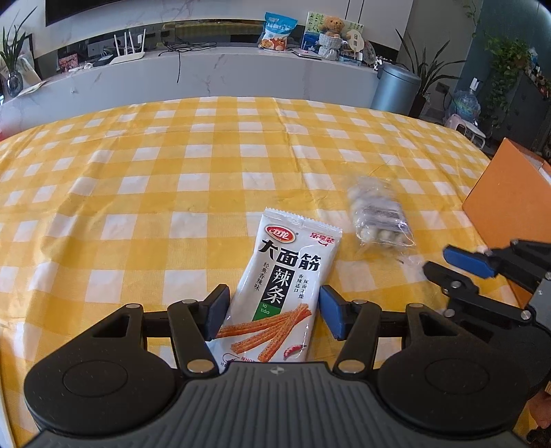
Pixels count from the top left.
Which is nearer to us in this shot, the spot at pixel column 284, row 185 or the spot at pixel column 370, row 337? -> the spot at pixel column 370, row 337
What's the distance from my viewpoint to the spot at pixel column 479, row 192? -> 24.1 centimetres
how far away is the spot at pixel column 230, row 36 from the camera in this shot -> 118.7 centimetres
